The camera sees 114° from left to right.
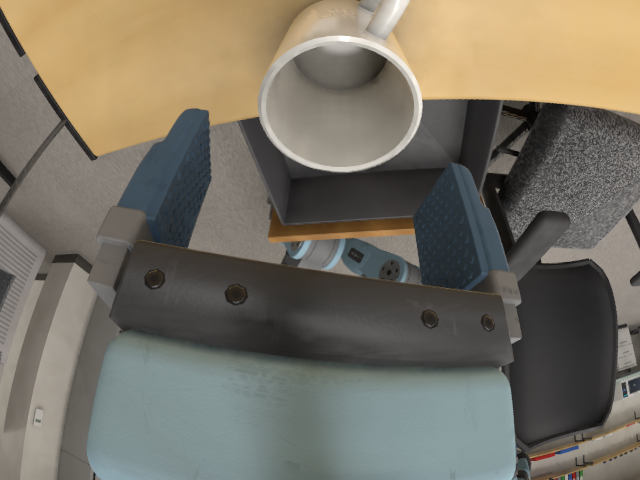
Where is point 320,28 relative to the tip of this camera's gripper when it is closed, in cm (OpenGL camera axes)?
(-0.2, 6.6, 0.5)

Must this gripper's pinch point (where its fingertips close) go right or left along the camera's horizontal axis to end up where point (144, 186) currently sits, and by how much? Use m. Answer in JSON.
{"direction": "left", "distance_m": 0.051}

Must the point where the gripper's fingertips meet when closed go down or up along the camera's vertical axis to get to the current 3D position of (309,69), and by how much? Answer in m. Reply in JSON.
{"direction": "up", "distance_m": 0.094}

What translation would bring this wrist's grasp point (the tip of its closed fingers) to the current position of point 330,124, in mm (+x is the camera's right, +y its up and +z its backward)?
(5, 45, -69)

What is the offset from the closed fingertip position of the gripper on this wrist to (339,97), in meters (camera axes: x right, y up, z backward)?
(0.012, 0.074, -0.088)

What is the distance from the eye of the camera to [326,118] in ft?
0.656

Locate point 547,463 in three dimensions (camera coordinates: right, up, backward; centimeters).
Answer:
(311.5, -306.1, -283.4)

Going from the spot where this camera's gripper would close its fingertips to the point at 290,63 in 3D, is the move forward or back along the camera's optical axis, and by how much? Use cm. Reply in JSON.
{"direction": "forward", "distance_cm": 6.7}

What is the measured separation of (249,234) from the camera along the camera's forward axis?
1660 millimetres

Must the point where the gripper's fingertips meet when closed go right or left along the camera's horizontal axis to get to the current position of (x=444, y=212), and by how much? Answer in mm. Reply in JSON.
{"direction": "right", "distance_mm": 47}

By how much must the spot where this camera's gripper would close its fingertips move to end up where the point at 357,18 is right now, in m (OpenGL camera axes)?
(0.017, 0.082, -0.006)

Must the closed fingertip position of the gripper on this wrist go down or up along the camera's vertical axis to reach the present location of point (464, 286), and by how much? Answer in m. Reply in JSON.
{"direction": "down", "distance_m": 0.045}

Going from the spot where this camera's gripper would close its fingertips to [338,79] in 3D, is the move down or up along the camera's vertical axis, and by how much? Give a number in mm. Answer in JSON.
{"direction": "up", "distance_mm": 88}

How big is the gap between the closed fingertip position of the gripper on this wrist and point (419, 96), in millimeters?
58

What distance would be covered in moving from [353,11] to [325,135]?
0.254 ft

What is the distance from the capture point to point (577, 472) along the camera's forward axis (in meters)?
2.430

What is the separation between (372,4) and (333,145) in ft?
0.299

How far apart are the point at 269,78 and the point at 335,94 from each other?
101mm

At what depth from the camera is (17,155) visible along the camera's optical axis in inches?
45.15

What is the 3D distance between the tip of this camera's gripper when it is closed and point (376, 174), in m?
0.483
